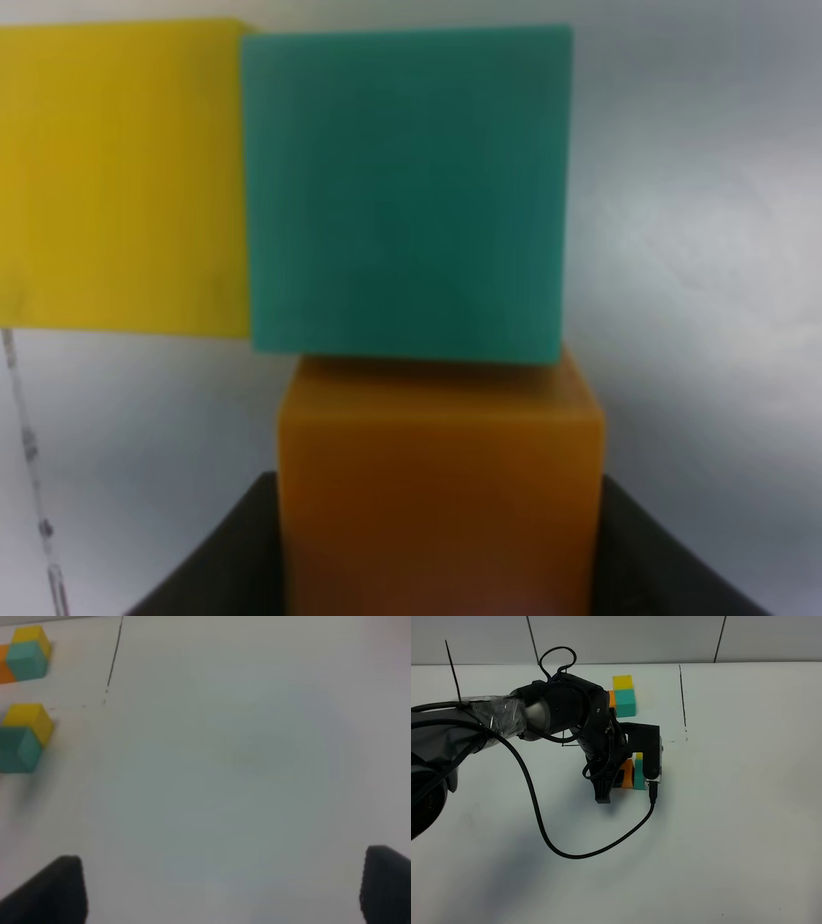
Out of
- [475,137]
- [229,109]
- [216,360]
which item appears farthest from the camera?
[216,360]

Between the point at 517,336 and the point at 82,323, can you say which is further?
the point at 82,323

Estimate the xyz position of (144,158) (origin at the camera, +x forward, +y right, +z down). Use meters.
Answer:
(0.126, -0.043, -0.023)

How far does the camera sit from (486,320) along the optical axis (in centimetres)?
9.7

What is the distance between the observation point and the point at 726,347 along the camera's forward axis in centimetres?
13.6

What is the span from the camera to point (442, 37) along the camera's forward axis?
0.093m

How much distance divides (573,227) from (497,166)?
46 millimetres

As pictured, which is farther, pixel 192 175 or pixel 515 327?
pixel 192 175

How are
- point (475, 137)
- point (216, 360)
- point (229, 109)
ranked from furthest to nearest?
point (216, 360), point (229, 109), point (475, 137)

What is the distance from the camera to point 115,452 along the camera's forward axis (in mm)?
160

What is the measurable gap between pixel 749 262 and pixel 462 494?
6.9cm

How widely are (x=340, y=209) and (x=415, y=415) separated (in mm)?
27

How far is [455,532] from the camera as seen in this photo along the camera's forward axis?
0.325ft

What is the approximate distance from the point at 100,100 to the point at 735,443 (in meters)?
0.122

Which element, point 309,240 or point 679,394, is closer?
point 309,240

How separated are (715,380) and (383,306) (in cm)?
7.0

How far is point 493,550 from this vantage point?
0.100 meters

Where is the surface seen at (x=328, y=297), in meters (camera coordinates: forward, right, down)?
(0.101, -0.011, -0.001)

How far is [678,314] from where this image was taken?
13.6cm

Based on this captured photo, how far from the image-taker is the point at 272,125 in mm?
98

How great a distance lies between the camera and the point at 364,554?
0.100 m

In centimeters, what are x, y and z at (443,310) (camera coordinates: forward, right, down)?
(9.8, 0.4, 0.1)

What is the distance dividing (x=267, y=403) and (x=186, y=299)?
3.1 centimetres
